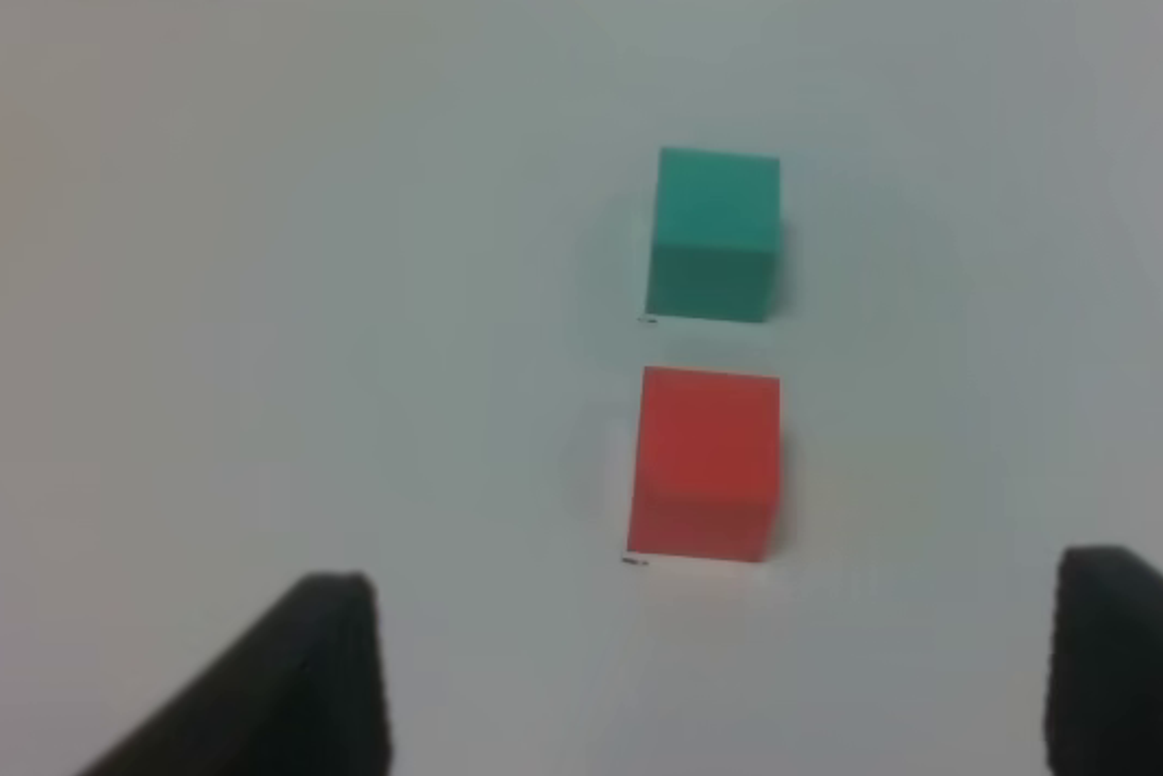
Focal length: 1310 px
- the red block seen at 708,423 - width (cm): 3.9
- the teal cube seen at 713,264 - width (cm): 3.9
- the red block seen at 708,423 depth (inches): 14.7
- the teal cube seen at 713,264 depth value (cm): 41.9
